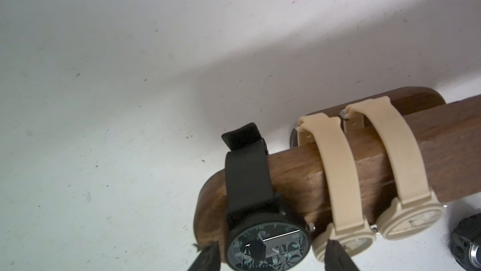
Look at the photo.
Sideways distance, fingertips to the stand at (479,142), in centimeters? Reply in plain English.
Compared with the fingertips, the stand at (479,142) sits off to the side by 10.3 cm to the right.
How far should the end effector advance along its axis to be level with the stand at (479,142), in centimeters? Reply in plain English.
Moving straight along its axis, the tool tip reaches the level of the stand at (479,142) after 3.5 cm.
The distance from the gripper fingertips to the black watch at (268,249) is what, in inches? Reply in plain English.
Measured at the fingertips, my distance to the black watch at (268,249) is 0.2 in.
